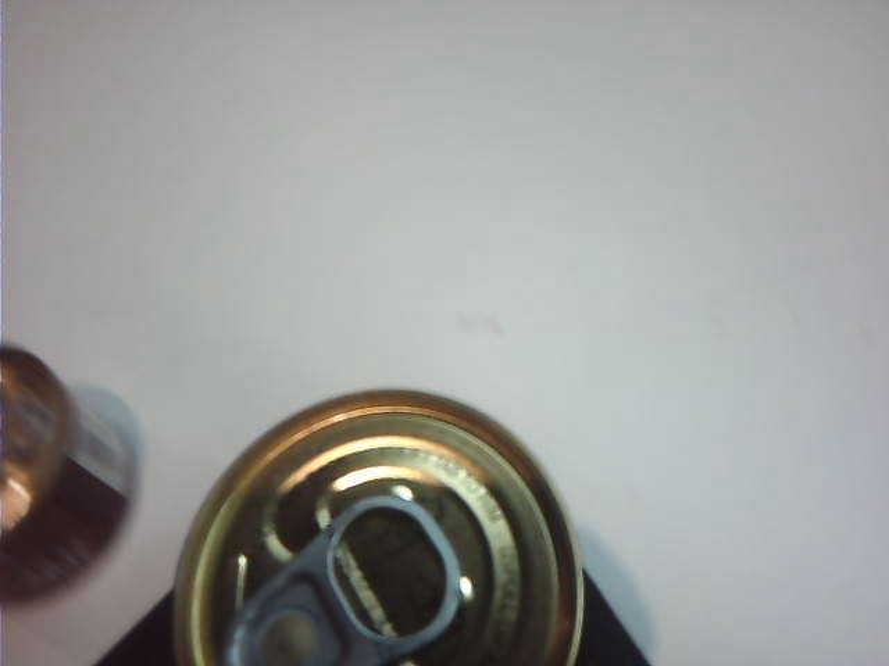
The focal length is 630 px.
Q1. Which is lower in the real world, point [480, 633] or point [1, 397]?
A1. point [1, 397]

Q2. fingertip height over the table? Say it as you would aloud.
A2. sixty-five millimetres

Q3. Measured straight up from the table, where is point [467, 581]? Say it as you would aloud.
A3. seventy-six millimetres

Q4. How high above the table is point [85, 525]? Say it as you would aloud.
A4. sixteen millimetres

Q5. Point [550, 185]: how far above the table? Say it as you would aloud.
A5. zero millimetres

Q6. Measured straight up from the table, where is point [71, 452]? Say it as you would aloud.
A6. thirty-three millimetres

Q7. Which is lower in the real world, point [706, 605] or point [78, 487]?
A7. point [706, 605]

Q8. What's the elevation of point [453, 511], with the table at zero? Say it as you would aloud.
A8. seventy-seven millimetres

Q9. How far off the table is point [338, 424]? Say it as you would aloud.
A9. seventy-nine millimetres

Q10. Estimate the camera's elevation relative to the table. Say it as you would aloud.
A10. one hundred sixty-five millimetres

